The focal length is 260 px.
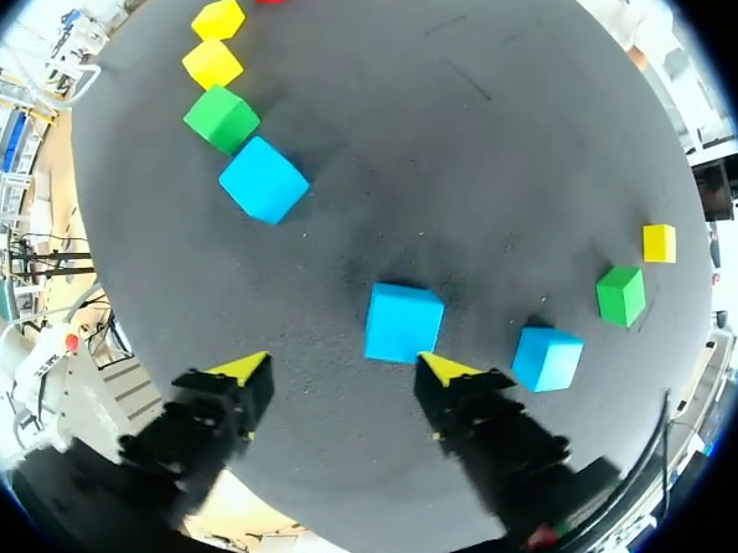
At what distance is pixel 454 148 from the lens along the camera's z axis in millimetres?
129

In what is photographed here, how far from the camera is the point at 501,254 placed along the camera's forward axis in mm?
132

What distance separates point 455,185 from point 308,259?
8.9 centimetres

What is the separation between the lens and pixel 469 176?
129 millimetres

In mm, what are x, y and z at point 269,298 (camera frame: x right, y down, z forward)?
(-55, 13, 139)

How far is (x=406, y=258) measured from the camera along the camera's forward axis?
13.4 cm

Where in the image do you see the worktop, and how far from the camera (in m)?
(495, 135), 0.127 m

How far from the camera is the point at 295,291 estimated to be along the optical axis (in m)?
0.138

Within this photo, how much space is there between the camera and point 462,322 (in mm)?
136

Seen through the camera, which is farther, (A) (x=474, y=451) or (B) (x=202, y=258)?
(B) (x=202, y=258)

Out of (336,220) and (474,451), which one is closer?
(474,451)

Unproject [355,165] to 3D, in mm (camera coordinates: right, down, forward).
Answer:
(-7, -59, 132)

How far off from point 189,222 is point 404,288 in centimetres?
13.9

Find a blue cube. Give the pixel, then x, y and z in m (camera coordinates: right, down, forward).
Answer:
[403,320], at (0.014, 0.018, 0.106)

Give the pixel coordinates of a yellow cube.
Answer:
(657,242)

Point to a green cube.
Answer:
(619, 295)

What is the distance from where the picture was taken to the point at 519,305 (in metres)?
0.133

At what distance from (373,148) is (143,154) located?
0.617ft

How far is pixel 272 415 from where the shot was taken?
14.5 centimetres

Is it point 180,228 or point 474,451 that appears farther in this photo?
point 180,228

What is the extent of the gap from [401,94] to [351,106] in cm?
3.1
